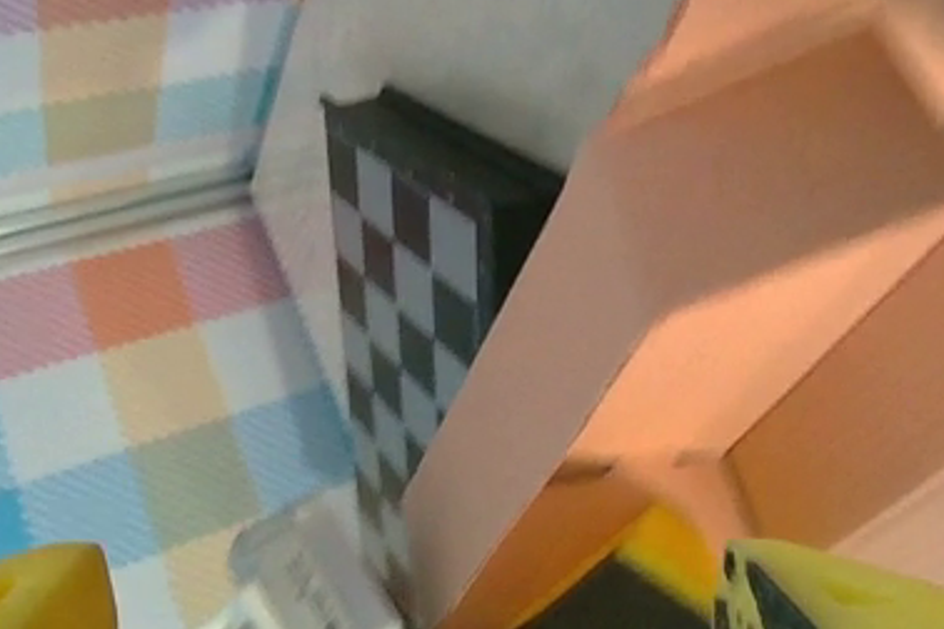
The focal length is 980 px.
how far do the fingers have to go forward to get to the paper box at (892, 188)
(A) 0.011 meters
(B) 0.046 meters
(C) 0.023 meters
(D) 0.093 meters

B

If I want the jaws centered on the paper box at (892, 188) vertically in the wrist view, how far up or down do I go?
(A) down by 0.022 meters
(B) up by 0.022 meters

B

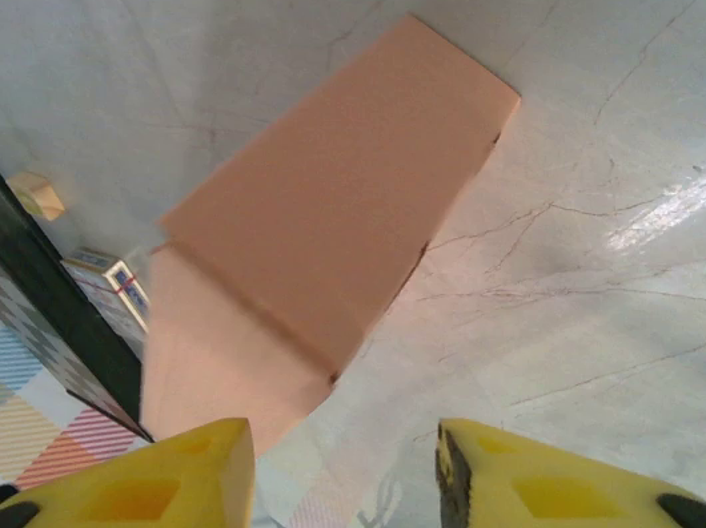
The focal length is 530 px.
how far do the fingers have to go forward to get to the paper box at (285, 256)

0.015 meters

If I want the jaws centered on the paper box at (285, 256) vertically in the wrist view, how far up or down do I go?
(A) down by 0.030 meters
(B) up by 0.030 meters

B

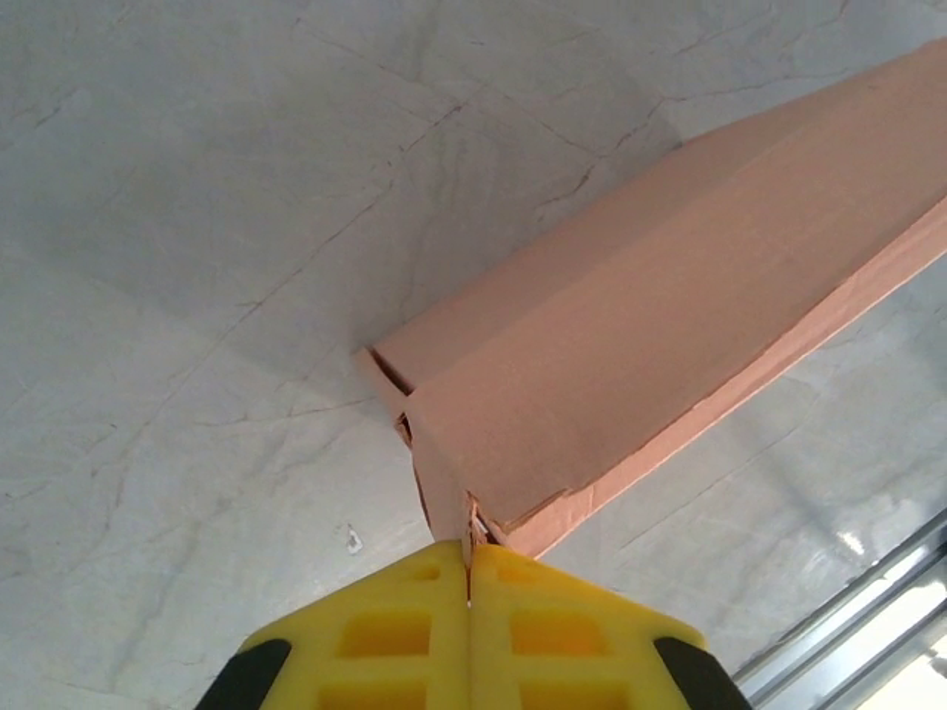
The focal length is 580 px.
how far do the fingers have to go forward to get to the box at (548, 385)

0.018 meters

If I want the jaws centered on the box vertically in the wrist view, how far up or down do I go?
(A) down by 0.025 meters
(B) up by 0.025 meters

B

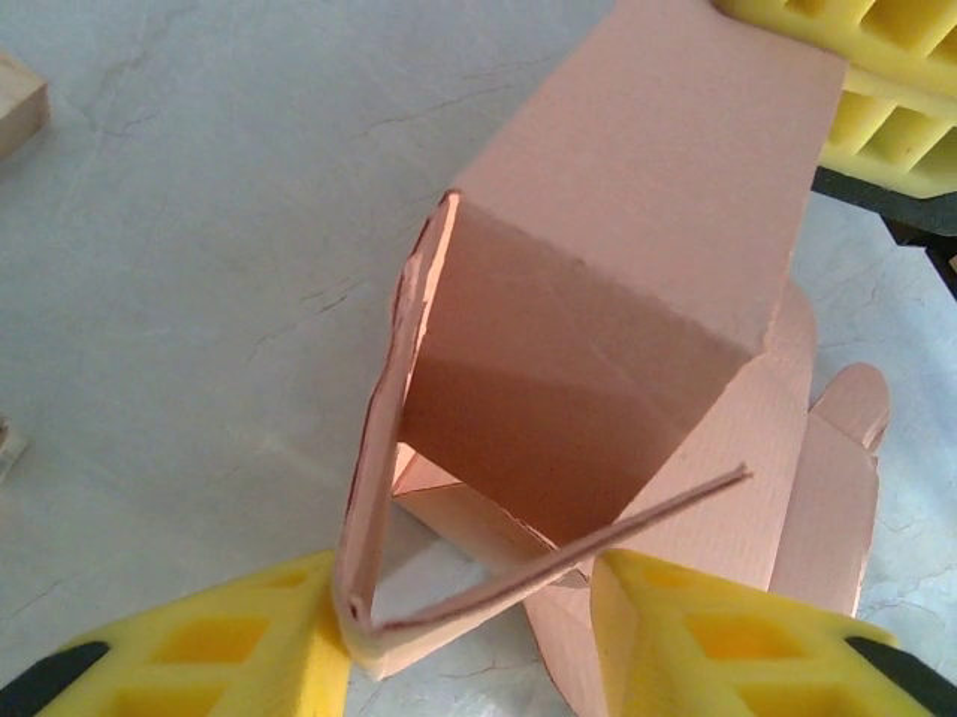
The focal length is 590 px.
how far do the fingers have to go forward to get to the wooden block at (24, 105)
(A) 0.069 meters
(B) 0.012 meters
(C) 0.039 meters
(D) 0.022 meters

A

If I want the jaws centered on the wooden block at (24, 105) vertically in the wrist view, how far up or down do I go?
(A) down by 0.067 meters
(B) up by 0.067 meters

B

